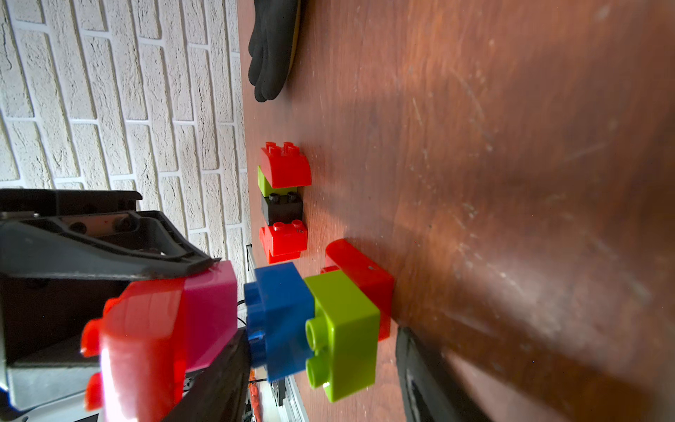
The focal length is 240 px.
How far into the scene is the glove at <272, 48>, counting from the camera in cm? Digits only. 17.4
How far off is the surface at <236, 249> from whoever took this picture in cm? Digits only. 68.9
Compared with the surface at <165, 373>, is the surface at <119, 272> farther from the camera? Yes.
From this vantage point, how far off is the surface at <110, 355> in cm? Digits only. 7.2
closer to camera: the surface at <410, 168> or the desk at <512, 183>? desk at <512, 183>
